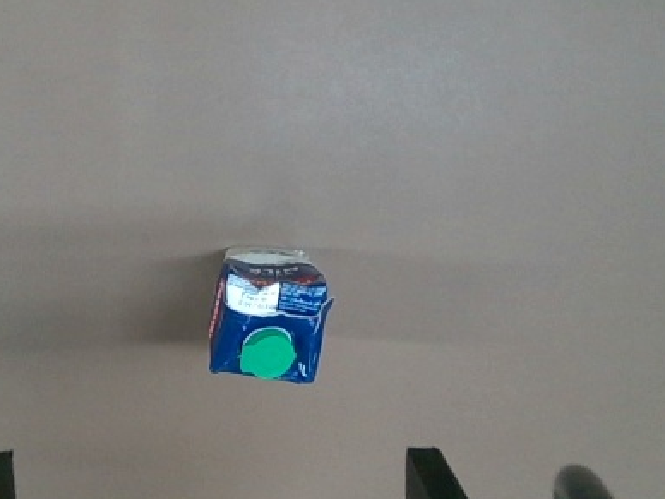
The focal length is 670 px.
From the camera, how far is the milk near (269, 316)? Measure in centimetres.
41.3 cm.
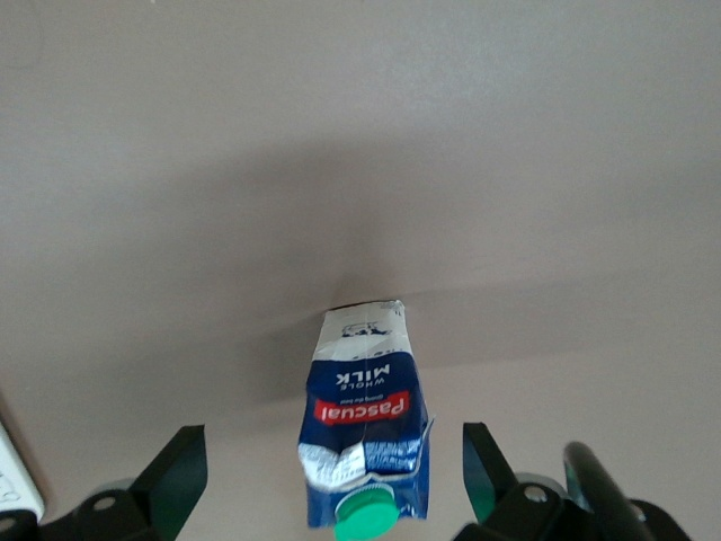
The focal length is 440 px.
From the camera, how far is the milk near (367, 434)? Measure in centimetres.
22.6 cm.
